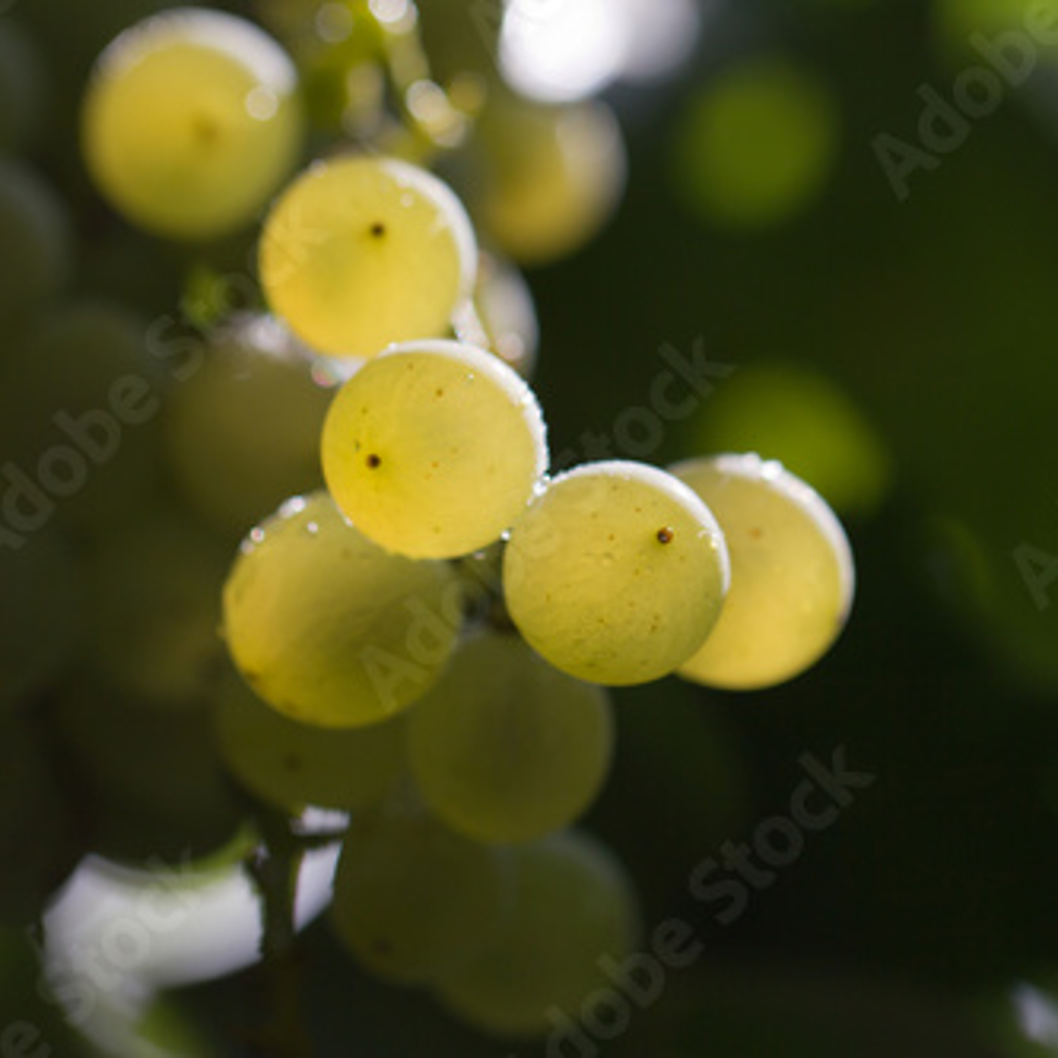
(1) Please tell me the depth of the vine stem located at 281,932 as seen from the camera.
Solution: 17.3 cm
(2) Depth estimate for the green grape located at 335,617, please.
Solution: 16.5 cm
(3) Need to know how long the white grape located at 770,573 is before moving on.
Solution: 1.5 cm
